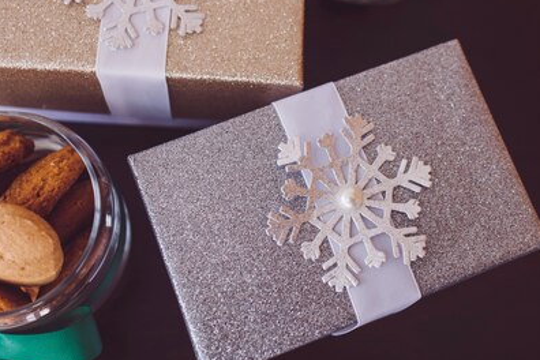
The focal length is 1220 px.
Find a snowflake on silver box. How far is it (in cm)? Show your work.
Pixel: (349, 202)
Opposite edges: (287, 142), (409, 262)
Size in the image = √((409 − 287)² + (262 − 142)²) = 171 px
Physical size ≈ 8.2 cm
Depth = focal length × physical size ÷ size in the image = 1220 × 8.2 ÷ 171 = 58.5 cm
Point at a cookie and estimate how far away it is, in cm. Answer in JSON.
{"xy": [3, 242], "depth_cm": 56.4}
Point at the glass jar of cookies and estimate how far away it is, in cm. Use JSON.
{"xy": [6, 224], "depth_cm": 56.5}
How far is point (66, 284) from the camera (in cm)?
57.2
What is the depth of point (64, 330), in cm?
60.3
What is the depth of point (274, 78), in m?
0.60
